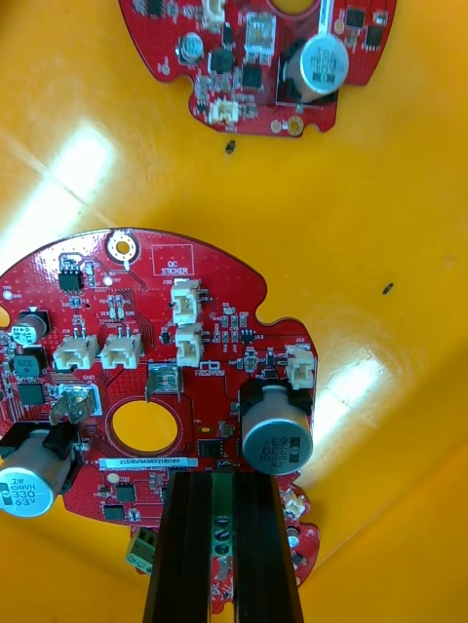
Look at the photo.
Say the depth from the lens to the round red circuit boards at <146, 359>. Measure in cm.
The camera is 9.9 cm from the round red circuit boards at <146, 359>.

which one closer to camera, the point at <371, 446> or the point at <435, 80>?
Going with the point at <435, 80>.

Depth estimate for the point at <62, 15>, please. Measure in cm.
The camera is 12.2 cm from the point at <62, 15>.

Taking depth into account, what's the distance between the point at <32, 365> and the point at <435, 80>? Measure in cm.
Looks like 16.2 cm.

